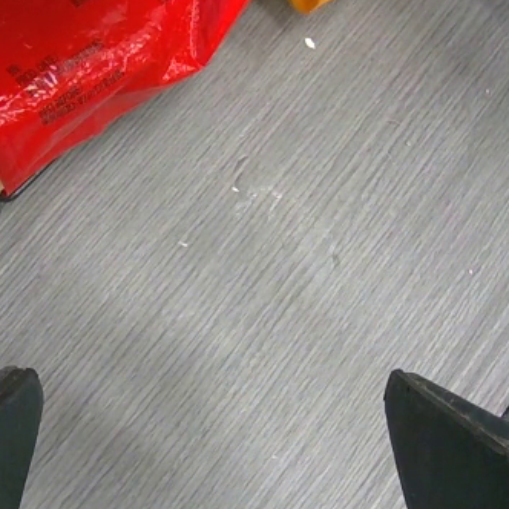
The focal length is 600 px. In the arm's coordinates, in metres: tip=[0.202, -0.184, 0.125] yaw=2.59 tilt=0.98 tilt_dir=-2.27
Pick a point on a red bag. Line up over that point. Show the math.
Red bag: pixel (37, 37)
Going straight down, the gripper lands at: (159, 373)
Offset right in the image ~ -0.047 m
Offset up in the image ~ 0.105 m
Image right, in the arm's axes = (cos(yaw), sin(yaw)) = (cos(2.59), sin(2.59)) = (-0.852, 0.524)
Image up, in the arm's axes = (-sin(yaw), cos(yaw)) = (-0.524, -0.852)
Move = offset right * image right + offset up * image up = -0.047 * (-0.852, 0.524) + 0.105 * (-0.524, -0.852) = (-0.015, -0.114) m
Goal = tip + move = (0.202, -0.184) + (-0.015, -0.114) = (0.187, -0.298) m
Length of the move = sqrt((-0.015)**2 + (-0.114)**2) = 0.115 m
Lined up to begin with (within 0.02 m)? 0.115 >= 0.02, so no
